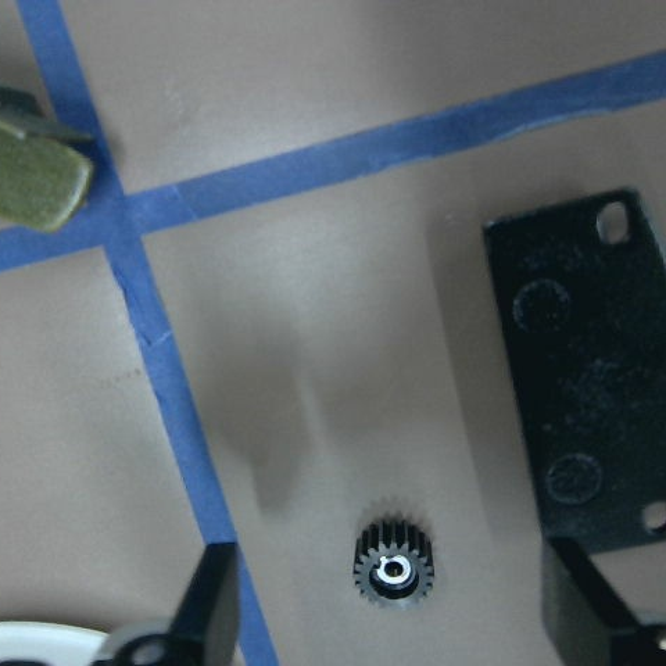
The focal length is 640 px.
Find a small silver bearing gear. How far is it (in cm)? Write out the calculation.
Pixel: (394, 554)
Edges: (394, 521), (394, 605)
Size in the image = 605 - 521 = 84 px
Physical size ~ 2.4 cm
Distance from the camera = focal length * physical size / size in the image = 640 * 2.4 / 84 = 18.3 cm
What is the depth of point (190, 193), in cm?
17.1
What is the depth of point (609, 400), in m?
0.167
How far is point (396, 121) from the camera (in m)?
0.163
